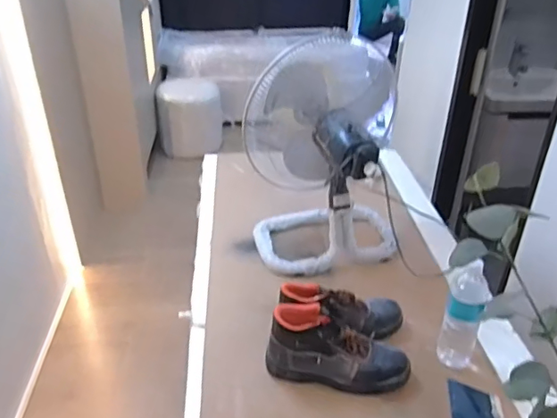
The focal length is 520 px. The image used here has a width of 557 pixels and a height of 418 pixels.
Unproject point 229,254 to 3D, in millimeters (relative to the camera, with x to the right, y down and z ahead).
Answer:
(-132, 125, 1421)

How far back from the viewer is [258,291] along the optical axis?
4.252 feet

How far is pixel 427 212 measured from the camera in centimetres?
164.1

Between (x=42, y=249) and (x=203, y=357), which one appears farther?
(x=42, y=249)

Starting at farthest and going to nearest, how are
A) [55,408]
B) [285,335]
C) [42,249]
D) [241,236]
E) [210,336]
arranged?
[42,249] → [55,408] → [241,236] → [210,336] → [285,335]

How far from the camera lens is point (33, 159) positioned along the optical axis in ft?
7.398

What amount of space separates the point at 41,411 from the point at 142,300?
0.682m

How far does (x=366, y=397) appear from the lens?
1061mm

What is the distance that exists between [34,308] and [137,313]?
47.4 cm

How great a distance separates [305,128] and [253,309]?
0.502 meters

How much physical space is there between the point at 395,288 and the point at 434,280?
0.354 feet

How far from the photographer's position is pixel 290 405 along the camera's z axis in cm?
102.6

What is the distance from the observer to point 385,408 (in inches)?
40.57

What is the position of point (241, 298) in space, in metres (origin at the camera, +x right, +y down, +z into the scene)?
(-0.090, 0.217, 1.267)

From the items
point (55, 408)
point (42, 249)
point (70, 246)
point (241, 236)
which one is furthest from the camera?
point (70, 246)

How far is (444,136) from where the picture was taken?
2.300 metres

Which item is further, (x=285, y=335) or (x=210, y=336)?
(x=210, y=336)

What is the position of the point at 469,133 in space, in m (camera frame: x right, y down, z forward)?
(0.843, -0.334, 2.317)

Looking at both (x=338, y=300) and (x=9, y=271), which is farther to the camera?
(x=9, y=271)

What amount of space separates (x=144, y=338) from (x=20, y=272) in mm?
586

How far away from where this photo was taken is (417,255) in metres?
1.446

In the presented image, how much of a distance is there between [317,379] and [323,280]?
336 millimetres

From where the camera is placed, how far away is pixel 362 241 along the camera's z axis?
1.515 metres
